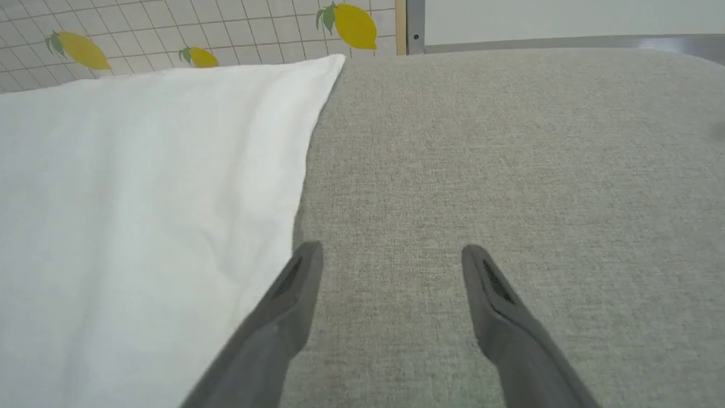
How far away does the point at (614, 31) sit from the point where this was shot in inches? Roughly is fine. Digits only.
34
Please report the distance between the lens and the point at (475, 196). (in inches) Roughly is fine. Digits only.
6
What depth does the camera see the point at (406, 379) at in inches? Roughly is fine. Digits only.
4
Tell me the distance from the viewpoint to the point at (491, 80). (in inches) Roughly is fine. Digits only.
9
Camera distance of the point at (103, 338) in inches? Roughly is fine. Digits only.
5
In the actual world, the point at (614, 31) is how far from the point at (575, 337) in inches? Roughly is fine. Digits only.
42
